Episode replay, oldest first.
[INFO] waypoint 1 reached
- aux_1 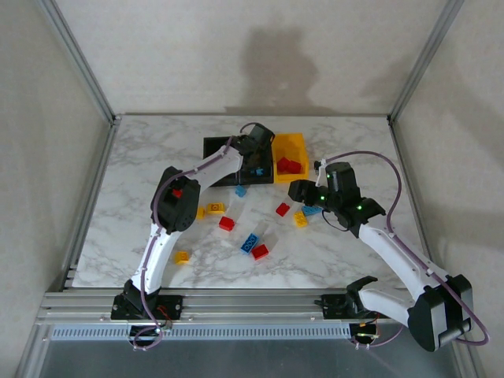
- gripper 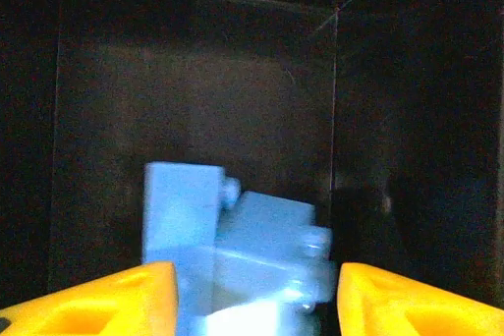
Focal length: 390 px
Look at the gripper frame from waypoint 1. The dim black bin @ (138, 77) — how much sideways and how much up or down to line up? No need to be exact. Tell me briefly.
4 centimeters left and 3 centimeters up to line up with the dim black bin @ (138, 77).
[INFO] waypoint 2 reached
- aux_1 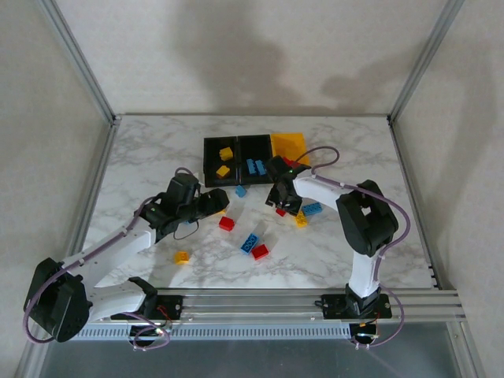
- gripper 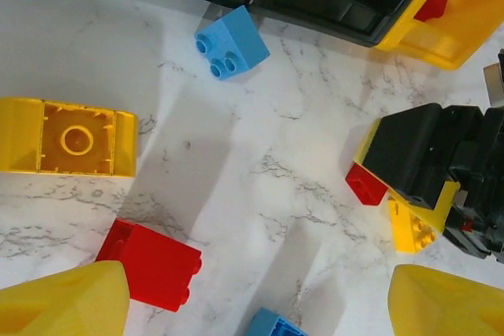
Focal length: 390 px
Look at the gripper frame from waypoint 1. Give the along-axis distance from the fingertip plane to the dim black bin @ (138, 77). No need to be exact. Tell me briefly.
6 centimeters from the fingertips.
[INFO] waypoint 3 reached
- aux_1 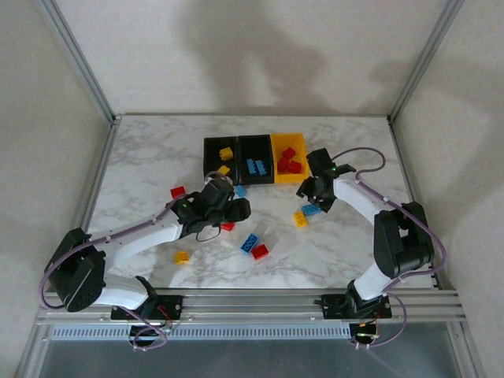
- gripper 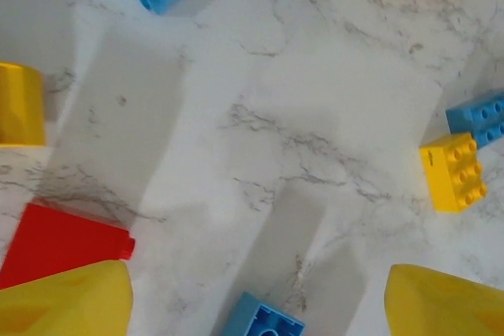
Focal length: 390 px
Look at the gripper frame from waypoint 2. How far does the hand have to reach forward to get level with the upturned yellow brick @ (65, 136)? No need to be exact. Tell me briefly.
About 8 centimeters.
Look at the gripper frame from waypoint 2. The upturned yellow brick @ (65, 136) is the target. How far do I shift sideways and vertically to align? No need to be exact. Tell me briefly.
Translate 9 centimeters left and 0 centimeters up.
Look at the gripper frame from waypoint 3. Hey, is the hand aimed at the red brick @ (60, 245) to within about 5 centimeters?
No
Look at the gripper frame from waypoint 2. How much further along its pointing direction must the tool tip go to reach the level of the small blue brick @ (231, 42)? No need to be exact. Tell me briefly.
Roughly 15 centimeters ahead of the tips.
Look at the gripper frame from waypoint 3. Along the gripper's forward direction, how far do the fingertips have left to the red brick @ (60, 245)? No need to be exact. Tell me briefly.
Roughly 4 centimeters.
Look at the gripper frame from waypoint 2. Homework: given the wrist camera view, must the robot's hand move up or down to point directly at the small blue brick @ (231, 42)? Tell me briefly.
Looks like up.
